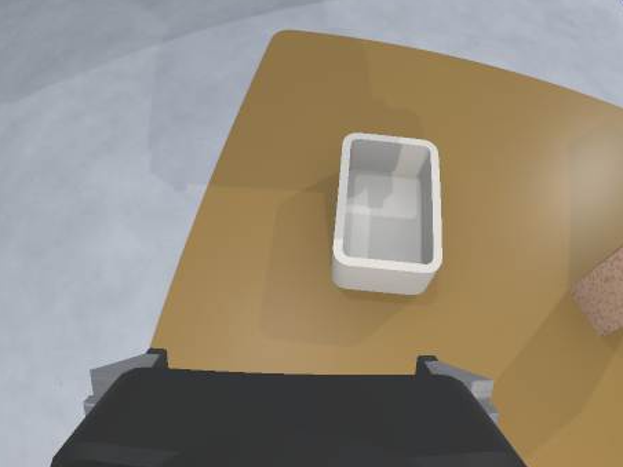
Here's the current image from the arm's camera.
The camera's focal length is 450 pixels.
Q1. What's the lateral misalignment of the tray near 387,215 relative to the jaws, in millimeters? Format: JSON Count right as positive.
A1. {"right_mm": 67}

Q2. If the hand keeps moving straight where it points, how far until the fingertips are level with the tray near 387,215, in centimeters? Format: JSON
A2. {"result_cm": 15.3}

